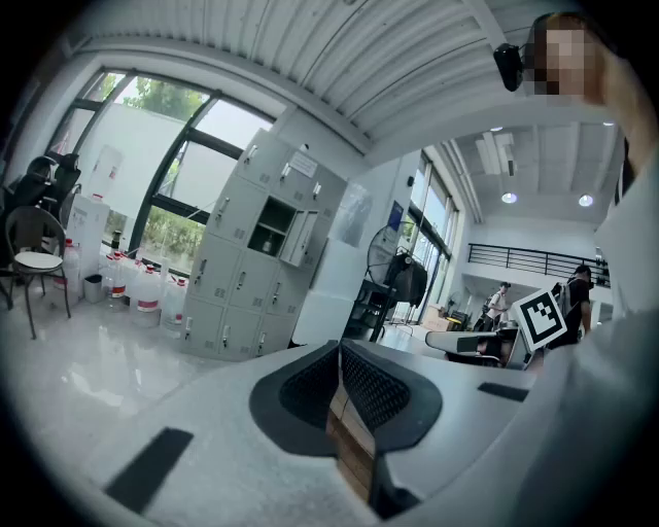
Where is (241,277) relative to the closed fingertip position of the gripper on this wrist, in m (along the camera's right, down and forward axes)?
(-0.677, 0.046, 0.932)

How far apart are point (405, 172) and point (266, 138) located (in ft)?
8.078

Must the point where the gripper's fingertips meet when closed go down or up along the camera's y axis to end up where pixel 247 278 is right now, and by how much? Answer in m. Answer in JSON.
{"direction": "down", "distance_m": 0.054}

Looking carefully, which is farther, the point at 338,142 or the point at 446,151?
the point at 446,151

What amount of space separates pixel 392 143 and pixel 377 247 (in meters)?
1.433

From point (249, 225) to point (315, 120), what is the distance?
1.631m

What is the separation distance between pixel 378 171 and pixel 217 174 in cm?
213.6

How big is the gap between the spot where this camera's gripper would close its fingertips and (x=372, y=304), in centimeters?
218.8

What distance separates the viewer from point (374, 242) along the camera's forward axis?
2.217 meters

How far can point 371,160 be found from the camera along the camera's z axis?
1.936 metres

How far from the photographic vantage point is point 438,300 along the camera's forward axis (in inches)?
179.37

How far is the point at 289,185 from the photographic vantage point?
112.3cm

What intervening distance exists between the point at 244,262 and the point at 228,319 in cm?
46.0

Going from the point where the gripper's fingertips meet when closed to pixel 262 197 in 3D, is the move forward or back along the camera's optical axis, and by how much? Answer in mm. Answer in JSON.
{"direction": "forward", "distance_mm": 922}

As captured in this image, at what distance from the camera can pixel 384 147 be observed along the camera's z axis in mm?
1687

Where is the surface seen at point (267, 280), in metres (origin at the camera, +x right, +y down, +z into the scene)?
(-0.506, 0.128, 1.142)

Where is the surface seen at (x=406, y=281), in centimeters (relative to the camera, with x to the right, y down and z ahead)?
(118.7, 28.6, 238.0)

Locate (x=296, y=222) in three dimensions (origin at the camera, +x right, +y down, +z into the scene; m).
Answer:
(-0.287, -0.320, 1.170)

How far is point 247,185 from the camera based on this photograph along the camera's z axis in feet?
3.169

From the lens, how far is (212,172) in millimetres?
1287

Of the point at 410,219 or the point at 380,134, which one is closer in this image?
the point at 380,134

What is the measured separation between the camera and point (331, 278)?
137.1 centimetres

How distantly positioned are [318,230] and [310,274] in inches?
15.24

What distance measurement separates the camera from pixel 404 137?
144.7cm

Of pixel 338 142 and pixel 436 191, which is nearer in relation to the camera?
pixel 338 142

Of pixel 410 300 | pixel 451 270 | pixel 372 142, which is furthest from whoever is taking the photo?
pixel 451 270

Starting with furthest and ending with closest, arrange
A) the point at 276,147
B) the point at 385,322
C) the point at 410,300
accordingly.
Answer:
the point at 385,322 > the point at 410,300 > the point at 276,147
